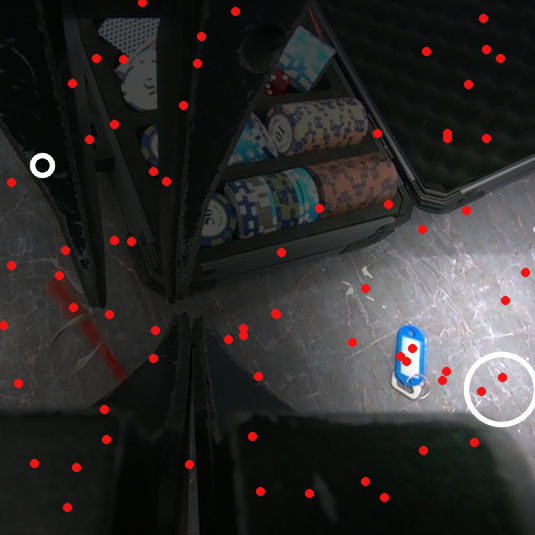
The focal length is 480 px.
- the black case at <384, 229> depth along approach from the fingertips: 17 cm.
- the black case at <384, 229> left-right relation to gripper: Right.
